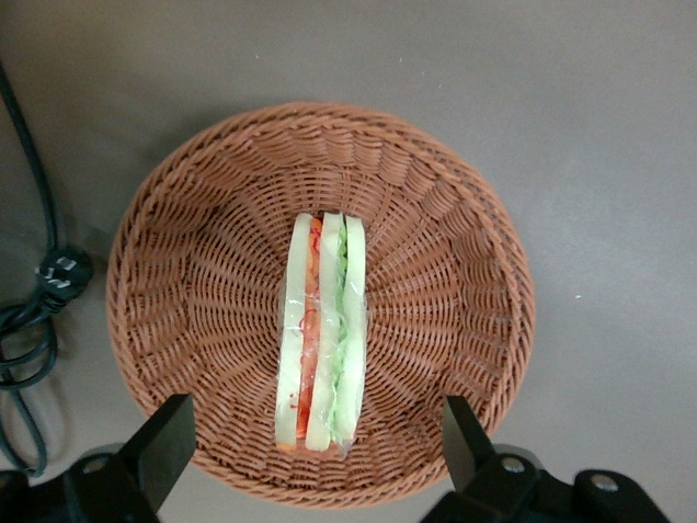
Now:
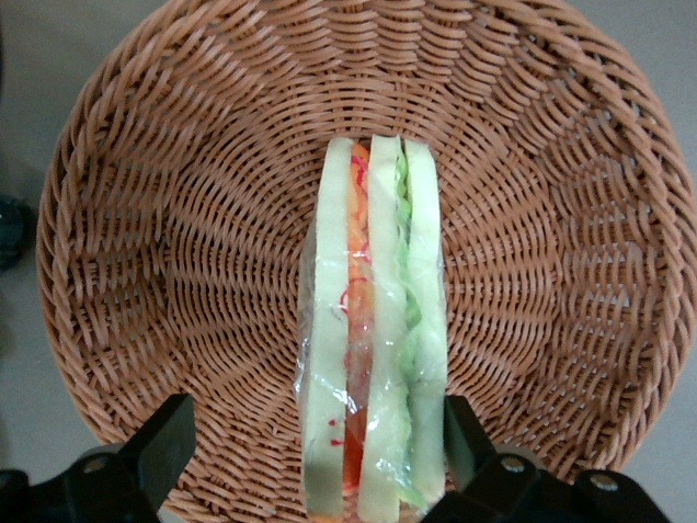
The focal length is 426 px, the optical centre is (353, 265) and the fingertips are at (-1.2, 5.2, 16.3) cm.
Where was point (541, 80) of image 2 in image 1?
[430, 180]
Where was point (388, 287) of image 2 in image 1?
[328, 316]
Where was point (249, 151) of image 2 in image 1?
[245, 219]
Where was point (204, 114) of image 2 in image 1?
[214, 195]
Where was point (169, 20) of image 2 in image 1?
[193, 149]
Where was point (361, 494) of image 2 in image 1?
[307, 435]
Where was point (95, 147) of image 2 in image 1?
[145, 224]
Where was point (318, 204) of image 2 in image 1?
[288, 261]
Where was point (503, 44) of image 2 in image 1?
[404, 160]
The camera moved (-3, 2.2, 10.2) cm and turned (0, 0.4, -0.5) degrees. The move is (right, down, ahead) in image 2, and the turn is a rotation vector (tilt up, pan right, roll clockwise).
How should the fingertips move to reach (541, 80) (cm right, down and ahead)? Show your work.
Match in image 1: (430, 180)
Lens distortion: small
Corrected for the turn = (430, 180) rotated by (0, -0.4, 0.5) degrees = (428, 181)
Shift in x = 428 − 541 = -113 px
Pixels from centre = 428 − 353 = 75 px
Depth = (focal length × move right − pixels from centre × move ahead) ÷ shift = (426 × (-3) − 75 × 10.2) ÷ (-113) = (-1278 − 765) ÷ (-113) = -2043 ÷ (-113) = 18.1 cm
Right of the camera = (x − centre x) × depth ÷ focal length = (541 − 353) × 18.1 ÷ 426 = 8.0 cm
Down from the camera = (y − centre y) × depth ÷ focal length = (80 − 265) × 18.1 ÷ 426 = -7.9 cm
Offset = (right, down, depth) − fingertips = (8.0, -7.9, 18.1) − (-1.2, 5.2, 16.3) = (9.2, -13.1, 1.8) cm
Between the fingers? no
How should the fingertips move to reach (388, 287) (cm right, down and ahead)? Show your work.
Match in image 1: (328, 316)
Lens distortion: small
Corrected for the turn = (328, 316) rotated by (0, -0.4, 0.5) degrees = (325, 316)
Shift in x = 325 − 388 = -63 px
Pixels from centre = 325 − 353 = -28 px
Depth = (focal length × move right − pixels from centre × move ahead) ÷ shift = (426 × (-3) − (-28) × 10.2) ÷ (-63) = (-1278 − (-285.6)) ÷ (-63) = -992.4 ÷ (-63) = 15.8 cm
Right of the camera = (x − centre x) × depth ÷ focal length = (388 − 353) × 15.8 ÷ 426 = 1.3 cm
Down from the camera = (y − centre y) × depth ÷ focal length = (287 − 265) × 15.8 ÷ 426 = 0.8 cm
Offset = (right, down, depth) − fingertips = (1.3, 0.8, 15.8) − (-1.2, 5.2, 16.3) = (2.5, -4.4, -0.5) cm
Between the fingers? no
